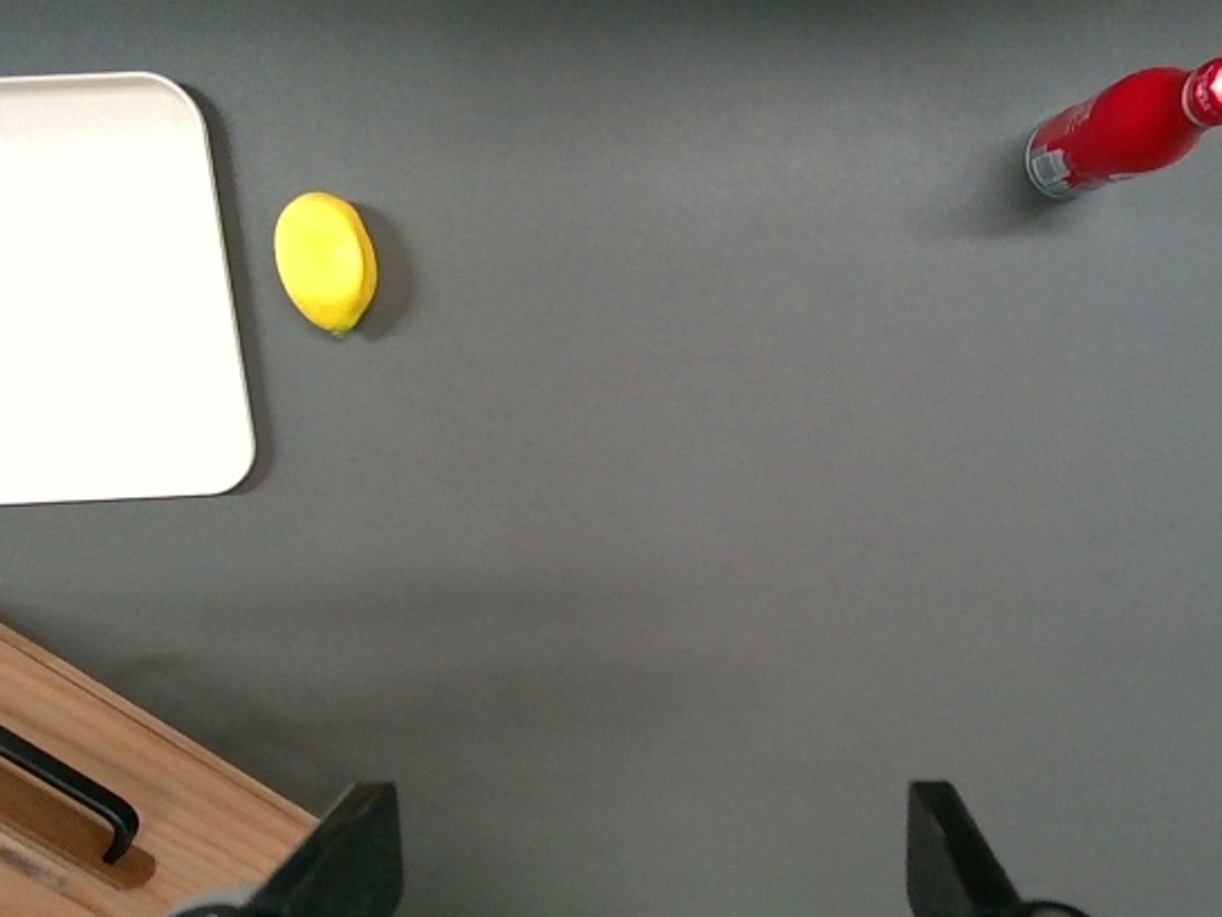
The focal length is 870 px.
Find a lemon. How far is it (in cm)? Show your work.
Location: (326, 263)
Edge pixels: (304, 193), (349, 329)
Size in the image = √((349 - 304)² + (329 - 193)²) = 143 px
Actual size ≈ 8.5 cm
Distance = focal length × actual size / size in the image = 870 × 8.5 / 143 = 51.7 cm
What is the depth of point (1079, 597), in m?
0.63
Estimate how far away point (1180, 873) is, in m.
0.68
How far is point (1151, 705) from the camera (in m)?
0.65
